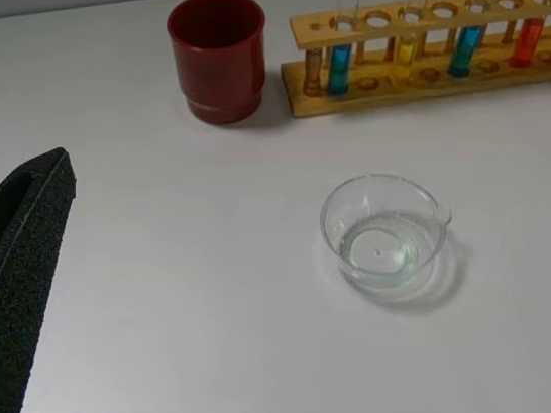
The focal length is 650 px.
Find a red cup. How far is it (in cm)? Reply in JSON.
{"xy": [214, 19], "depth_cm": 57.1}
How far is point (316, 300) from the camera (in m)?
0.468
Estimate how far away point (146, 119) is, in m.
0.588
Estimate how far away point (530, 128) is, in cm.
56.5
